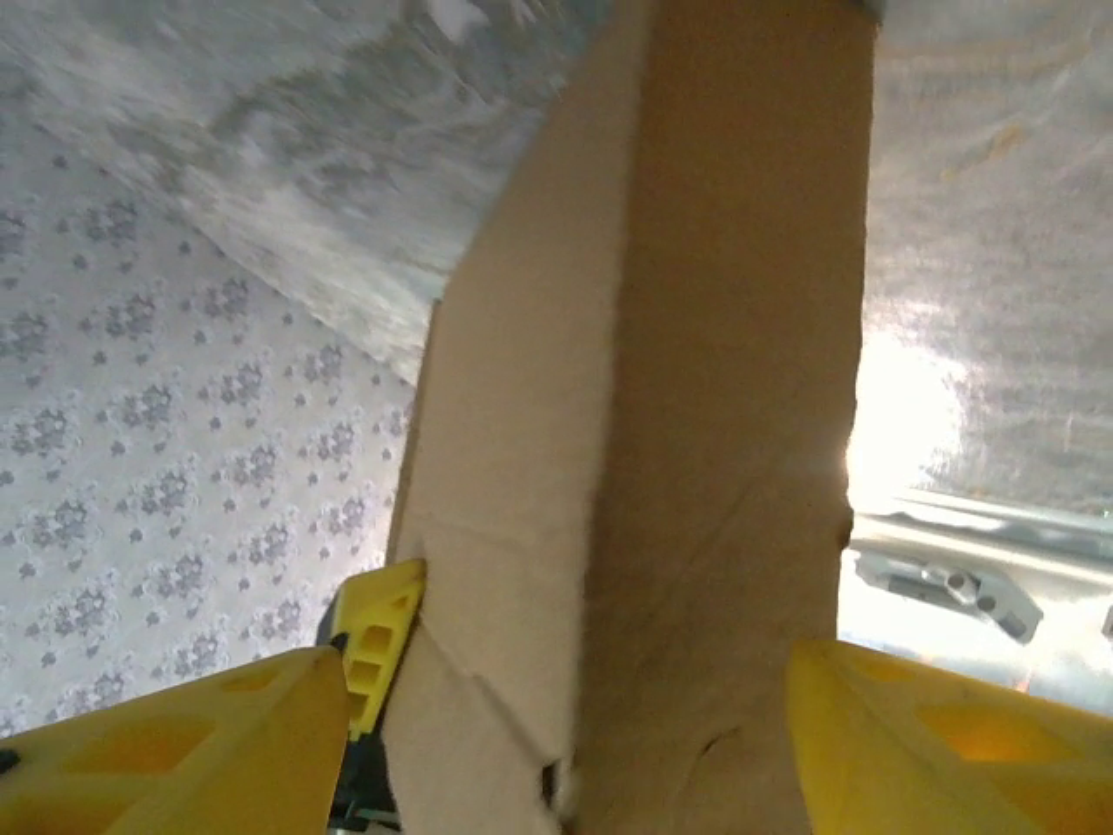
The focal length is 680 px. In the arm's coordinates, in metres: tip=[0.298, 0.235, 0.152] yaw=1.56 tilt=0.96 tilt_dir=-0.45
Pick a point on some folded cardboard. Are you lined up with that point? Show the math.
Folded cardboard: pixel (696, 348)
Going straight down, the gripper lands: above the picture
Gap right in the picture ≈ -0.007 m
Gap up in the picture ≈ -0.006 m
Picture right, in the arm's axes = (cos(yaw), sin(yaw)) = (cos(1.56), sin(1.56)) = (0.011, 1.000)
Picture up, in the arm's axes = (-sin(yaw), cos(yaw)) = (-1.000, 0.011)
Move = gap right × picture right + gap up × picture up = -0.007 × (0.011, 1.000) + (-0.006) × (-1.000, 0.011) = (0.006, -0.007) m
New position = tip + move = (0.298, 0.235) + (0.006, -0.007) = (0.304, 0.228) m
Distance to move = √(0.006² + (-0.007)²) = 0.009 m
Lined up (within 0.02 m)? 0.009 < 0.02, so yes
